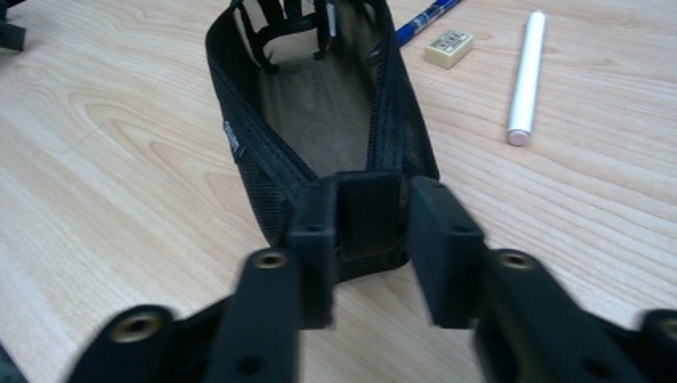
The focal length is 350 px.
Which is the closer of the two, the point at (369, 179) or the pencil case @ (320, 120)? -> point at (369, 179)
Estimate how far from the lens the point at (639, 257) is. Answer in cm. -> 15.9
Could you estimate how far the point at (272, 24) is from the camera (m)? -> 0.258
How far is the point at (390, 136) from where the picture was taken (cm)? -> 11.1
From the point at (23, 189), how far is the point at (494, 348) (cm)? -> 29.2
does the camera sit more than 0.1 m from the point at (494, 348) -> No
